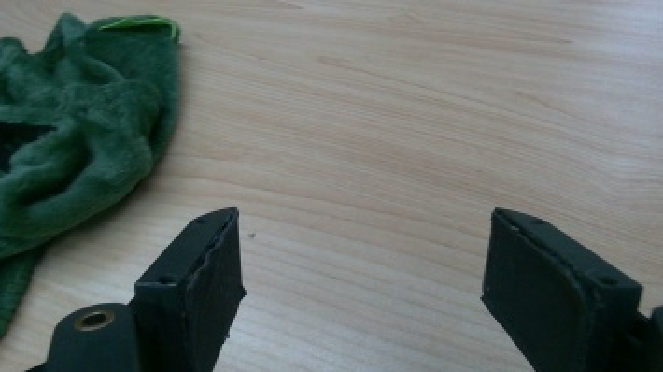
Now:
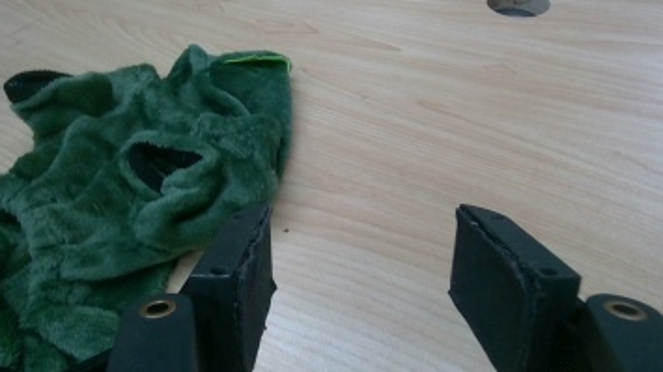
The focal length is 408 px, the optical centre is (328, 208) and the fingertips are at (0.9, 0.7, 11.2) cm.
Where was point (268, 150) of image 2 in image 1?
[138, 116]
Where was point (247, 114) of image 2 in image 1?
[119, 82]
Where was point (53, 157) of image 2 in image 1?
out of view
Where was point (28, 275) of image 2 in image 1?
out of view
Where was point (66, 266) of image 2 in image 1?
out of view
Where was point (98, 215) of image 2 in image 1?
out of view
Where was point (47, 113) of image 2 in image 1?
out of view
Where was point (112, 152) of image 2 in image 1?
out of view
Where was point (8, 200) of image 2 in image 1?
out of view
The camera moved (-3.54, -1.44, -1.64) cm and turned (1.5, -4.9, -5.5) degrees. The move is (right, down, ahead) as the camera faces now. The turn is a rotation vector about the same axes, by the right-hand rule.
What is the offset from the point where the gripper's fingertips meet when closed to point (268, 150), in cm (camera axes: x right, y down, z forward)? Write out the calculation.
In image 1: (138, 116)
Lens distortion: small
With the camera's turn undone = (138, 116) rotated by (-1.5, 4.9, 5.5) degrees = (189, 115)
Disparity in x = 189 - 268 = -79 px
Pixels from centre = 189 - 328 = -139 px
Depth = (focal length * move right - pixels from centre * move ahead) / disparity = (408 * (-3.54) - (-139) * (-1.64)) / (-79) = (-1444.32 - 227.96) / (-79) = -1672.28 / (-79) = 21.2 cm
Right of the camera = (x - centre x) * depth / focal length = (268 - 328) * 21.2 / 408 = -3.1 cm
Down from the camera = (y - centre y) * depth / focal length = (150 - 208) * 21.2 / 408 = -3.0 cm
Offset = (right, down, depth) - fingertips = (-3.1, -3.0, 21.2) - (0.9, 0.7, 11.2) = (-4.0, -3.7, 10.0) cm
Is that point where the fingertips would close? no
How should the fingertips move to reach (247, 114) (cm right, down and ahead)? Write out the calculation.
In image 1: (119, 82)
Lens distortion: small
With the camera's turn undone = (119, 82) rotated by (-1.5, 4.9, 5.5) degrees = (174, 81)
Disparity in x = 174 - 247 = -73 px
Pixels from centre = 174 - 328 = -154 px
Depth = (focal length * move right - pixels from centre * move ahead) / disparity = (408 * (-3.54) - (-154) * (-1.64)) / (-73) = (-1444.32 - 252.56) / (-73) = -1696.88 / (-73) = 23.2 cm
Right of the camera = (x - centre x) * depth / focal length = (247 - 328) * 23.2 / 408 = -4.6 cm
Down from the camera = (y - centre y) * depth / focal length = (114 - 208) * 23.2 / 408 = -5.3 cm
Offset = (right, down, depth) - fingertips = (-4.6, -5.3, 23.2) - (0.9, 0.7, 11.2) = (-5.5, -6.0, 12.0) cm
Is that point where the fingertips would close? no
